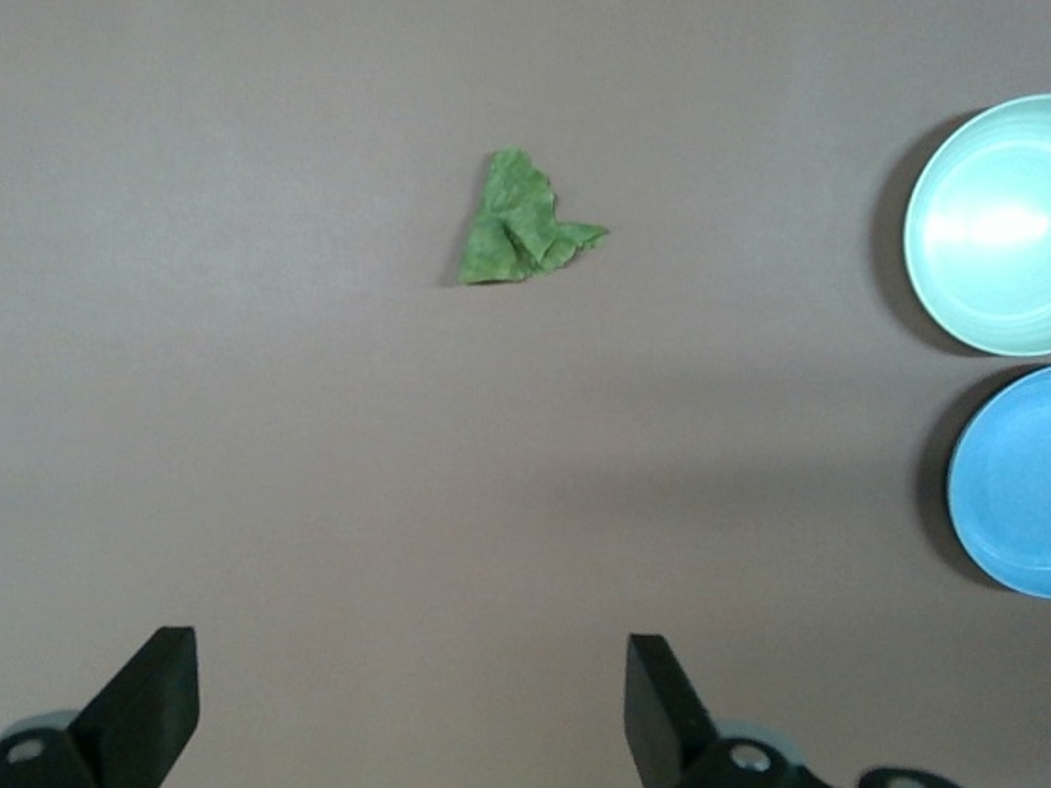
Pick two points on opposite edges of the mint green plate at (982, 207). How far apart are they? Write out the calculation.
Actual size ≈ 18.1 cm
Edge pixels: (979, 115), (979, 348)
Size in pixels = 348 − 115 = 233 px
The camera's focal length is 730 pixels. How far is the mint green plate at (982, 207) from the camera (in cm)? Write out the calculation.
Distance from the camera = focal length × actual size ÷ size in pixels = 730 × 18.1 ÷ 233 = 56.7 cm
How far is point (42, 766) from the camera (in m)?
0.10
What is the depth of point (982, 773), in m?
0.64
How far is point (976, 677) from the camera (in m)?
0.63
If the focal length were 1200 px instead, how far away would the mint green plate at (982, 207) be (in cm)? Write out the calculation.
Distance from the camera = focal length × actual size ÷ size in pixels = 1200 × 18.1 ÷ 233 = 93.2 cm
